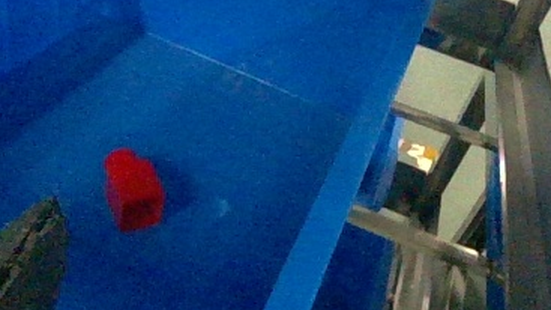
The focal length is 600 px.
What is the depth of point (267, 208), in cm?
47.2
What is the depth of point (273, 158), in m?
0.520
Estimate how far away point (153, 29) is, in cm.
62.6
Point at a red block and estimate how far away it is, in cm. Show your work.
Position in the image: (134, 185)
Endpoints: (117, 149), (148, 226)
Apparent size = sqrt((148 - 117)^2 + (226 - 149)^2) = 83 px
Physical size ≈ 6.1 cm
Depth = focal length * physical size / apparent size = 600 * 6.1 / 83 = 44.1 cm
